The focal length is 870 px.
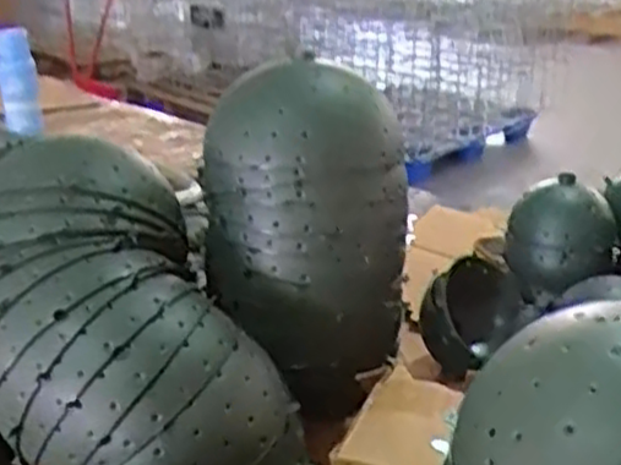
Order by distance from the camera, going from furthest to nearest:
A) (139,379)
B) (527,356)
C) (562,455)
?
(139,379) → (527,356) → (562,455)

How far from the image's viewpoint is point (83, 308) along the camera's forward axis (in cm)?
71.8

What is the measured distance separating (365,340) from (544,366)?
0.418m

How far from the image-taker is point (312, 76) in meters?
0.859

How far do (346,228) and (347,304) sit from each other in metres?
0.082

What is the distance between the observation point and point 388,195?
0.832 metres

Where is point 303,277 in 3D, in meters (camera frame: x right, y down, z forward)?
(-0.007, 0.042, 0.812)

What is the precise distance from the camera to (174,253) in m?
0.825

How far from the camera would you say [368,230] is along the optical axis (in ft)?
2.694

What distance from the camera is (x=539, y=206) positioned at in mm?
1040

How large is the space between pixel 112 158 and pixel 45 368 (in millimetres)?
212

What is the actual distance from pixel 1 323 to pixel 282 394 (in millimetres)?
243

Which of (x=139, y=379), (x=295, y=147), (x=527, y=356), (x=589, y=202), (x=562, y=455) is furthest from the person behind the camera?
(x=589, y=202)

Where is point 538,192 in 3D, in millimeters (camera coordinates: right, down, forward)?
(279, -49, 1057)

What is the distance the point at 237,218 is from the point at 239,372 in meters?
0.171

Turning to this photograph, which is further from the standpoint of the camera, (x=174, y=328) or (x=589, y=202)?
(x=589, y=202)

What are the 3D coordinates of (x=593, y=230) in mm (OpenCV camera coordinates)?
(334, -2, 1013)

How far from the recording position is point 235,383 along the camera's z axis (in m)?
0.726

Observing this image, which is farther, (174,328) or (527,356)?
(174,328)

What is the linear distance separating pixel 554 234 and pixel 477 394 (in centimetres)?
55.4

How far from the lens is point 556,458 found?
1.410 ft

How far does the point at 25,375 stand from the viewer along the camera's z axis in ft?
2.342

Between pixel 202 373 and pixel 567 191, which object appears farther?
pixel 567 191
